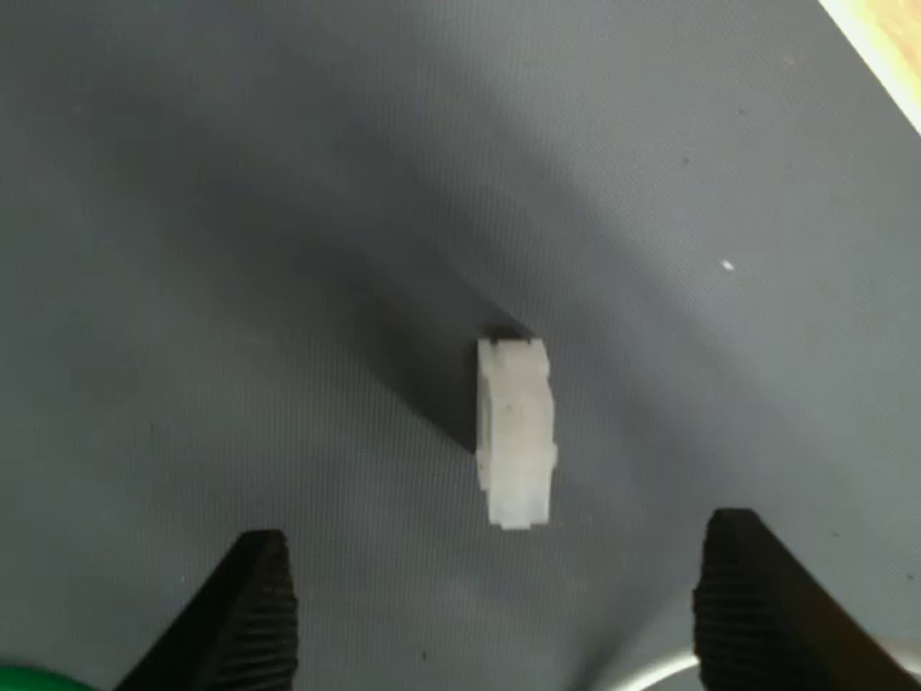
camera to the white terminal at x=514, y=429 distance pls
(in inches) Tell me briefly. The distance between the lens and the white terminal at x=514, y=429 is 5.4 in.
